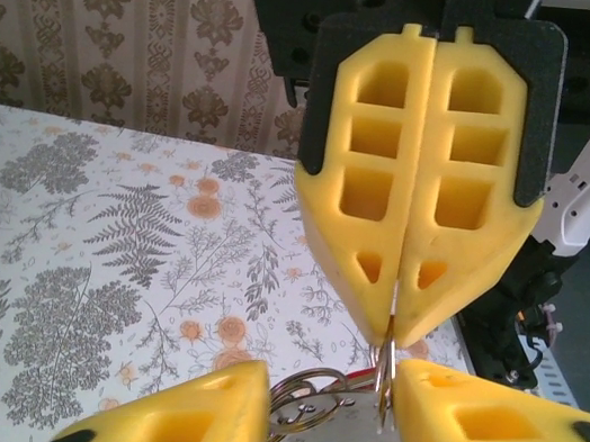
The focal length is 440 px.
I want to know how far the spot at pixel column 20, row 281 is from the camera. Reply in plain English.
The camera is 42.6 cm from the spot at pixel column 20, row 281.
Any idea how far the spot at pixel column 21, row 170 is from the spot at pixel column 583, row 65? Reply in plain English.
Looks like 57.2 cm.
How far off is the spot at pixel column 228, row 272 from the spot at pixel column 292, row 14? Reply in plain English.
I get 39.4 cm.
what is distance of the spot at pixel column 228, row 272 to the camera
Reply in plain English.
Maybe 49.1 cm.
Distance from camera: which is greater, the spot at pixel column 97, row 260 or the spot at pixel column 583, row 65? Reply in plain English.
I'd go with the spot at pixel column 97, row 260.
